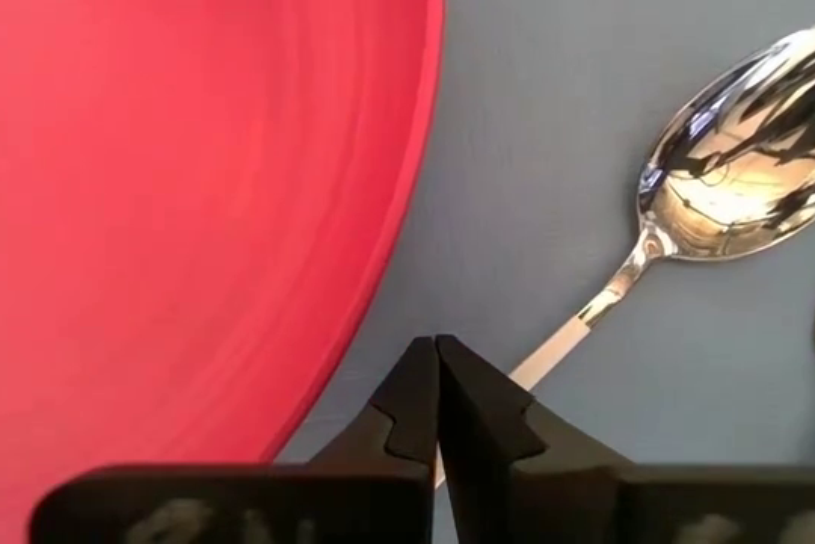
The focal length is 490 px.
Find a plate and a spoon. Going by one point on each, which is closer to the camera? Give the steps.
Plate: at (168, 144), depth ≈ 13.1 cm
Spoon: at (764, 151), depth ≈ 10.4 cm
Compare the depths: 10.4 < 13.1
Closer to the camera: spoon
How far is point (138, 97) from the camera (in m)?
0.131
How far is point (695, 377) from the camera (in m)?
0.105
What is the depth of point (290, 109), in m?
0.126
